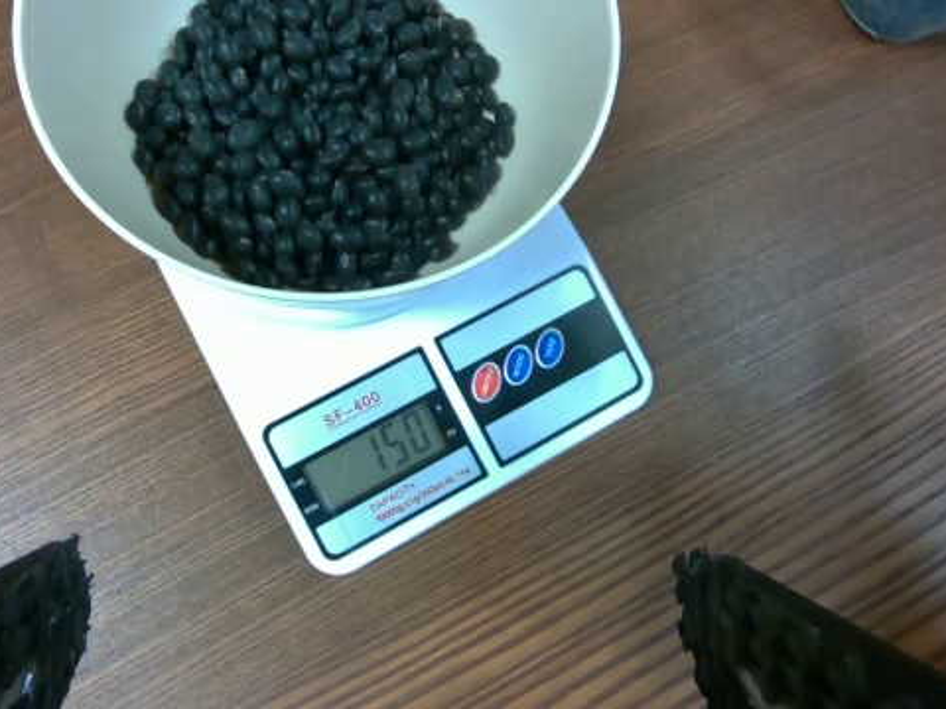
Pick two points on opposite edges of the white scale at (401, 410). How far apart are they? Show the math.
Physical size ≈ 15.1 cm
Edge pixels: (241, 430), (586, 252)
Size in the image = √((586 - 241)² + (430 - 252)²) = 388 px
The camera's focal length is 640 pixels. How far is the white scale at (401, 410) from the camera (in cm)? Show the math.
Distance = focal length × physical size / size in the image = 640 × 15.1 / 388 = 24.9 cm
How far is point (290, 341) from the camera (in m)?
0.241
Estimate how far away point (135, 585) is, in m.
0.243
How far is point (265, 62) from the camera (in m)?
0.228
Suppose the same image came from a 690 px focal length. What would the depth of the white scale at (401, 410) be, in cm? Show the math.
Distance = focal length × physical size / size in the image = 690 × 15.1 / 388 = 26.9 cm
